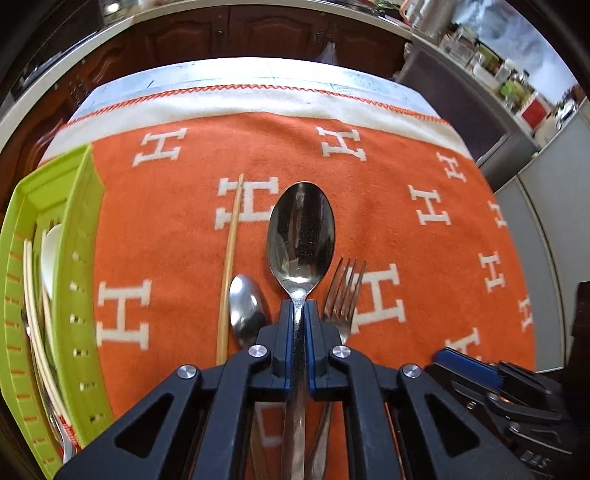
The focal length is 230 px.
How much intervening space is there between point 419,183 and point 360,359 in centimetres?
20.3

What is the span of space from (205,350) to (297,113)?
232 mm

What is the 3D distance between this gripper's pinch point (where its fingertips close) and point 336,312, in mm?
29

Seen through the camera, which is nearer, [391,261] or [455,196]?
[391,261]

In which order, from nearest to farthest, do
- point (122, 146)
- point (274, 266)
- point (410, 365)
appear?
point (410, 365)
point (274, 266)
point (122, 146)

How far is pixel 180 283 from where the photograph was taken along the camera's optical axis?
13.0 centimetres

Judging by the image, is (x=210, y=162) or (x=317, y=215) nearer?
(x=317, y=215)

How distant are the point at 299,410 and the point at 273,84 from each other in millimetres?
341

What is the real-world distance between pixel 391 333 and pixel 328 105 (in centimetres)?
24.8

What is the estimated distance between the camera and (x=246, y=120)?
0.19 metres

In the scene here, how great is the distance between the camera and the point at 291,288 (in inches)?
5.06

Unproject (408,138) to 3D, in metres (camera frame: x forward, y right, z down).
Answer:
(0.239, 0.148, -0.144)

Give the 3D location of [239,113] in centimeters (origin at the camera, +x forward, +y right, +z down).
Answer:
(19.6, -5.5, -13.9)

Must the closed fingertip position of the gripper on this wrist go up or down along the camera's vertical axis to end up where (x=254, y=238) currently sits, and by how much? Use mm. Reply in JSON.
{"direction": "up", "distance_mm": 43}

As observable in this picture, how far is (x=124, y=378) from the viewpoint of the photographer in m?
0.10

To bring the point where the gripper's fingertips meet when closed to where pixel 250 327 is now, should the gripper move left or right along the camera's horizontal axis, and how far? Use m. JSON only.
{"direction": "left", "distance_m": 0.023}

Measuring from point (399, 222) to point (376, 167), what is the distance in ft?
0.20

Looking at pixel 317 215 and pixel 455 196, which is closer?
pixel 317 215

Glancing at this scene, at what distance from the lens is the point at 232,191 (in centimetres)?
16.1

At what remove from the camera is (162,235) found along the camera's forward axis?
13.9 centimetres

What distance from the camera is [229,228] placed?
14.8 cm

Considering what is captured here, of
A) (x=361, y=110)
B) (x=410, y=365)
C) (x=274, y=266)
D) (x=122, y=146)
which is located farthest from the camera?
(x=361, y=110)

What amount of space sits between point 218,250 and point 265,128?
128 mm

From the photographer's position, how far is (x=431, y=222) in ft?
0.62

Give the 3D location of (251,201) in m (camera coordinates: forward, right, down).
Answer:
(0.161, -0.031, -0.035)

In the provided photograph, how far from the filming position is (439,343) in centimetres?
14.3

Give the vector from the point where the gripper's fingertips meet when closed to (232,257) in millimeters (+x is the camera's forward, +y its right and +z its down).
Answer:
(10, -38, -30)
